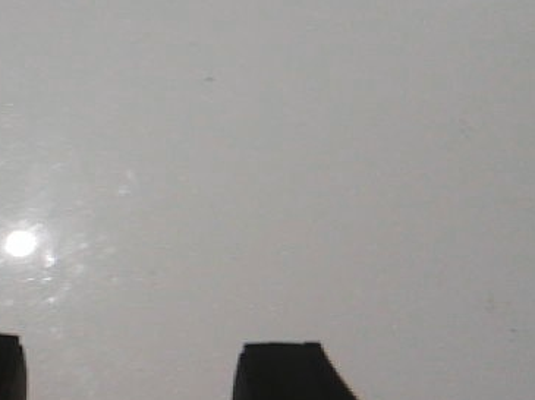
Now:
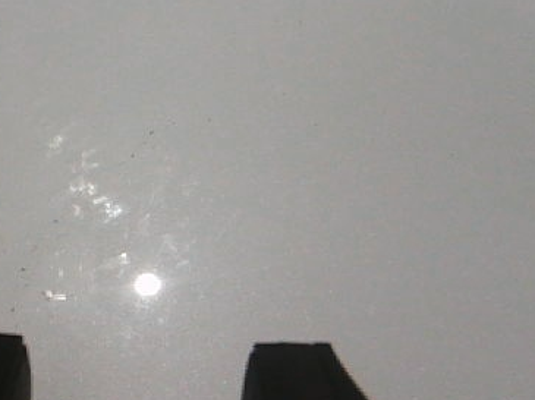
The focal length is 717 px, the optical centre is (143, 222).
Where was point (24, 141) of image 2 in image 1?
out of view
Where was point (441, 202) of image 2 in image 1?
out of view
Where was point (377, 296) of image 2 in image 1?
out of view
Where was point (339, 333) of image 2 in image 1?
out of view
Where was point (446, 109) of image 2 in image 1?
hidden
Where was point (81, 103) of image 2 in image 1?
out of view
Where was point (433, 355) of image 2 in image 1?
out of view
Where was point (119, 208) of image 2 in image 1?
out of view
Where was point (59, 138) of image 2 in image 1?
out of view
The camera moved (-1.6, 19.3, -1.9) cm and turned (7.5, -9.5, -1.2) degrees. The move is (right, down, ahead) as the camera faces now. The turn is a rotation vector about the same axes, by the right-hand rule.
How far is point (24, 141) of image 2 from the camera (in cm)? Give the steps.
In image 1: out of view, so can't triangulate
Estimated depth ≈ 37.6 cm
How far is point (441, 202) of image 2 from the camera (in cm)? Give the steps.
In image 1: out of view, so can't triangulate
Estimated depth ≈ 33.0 cm
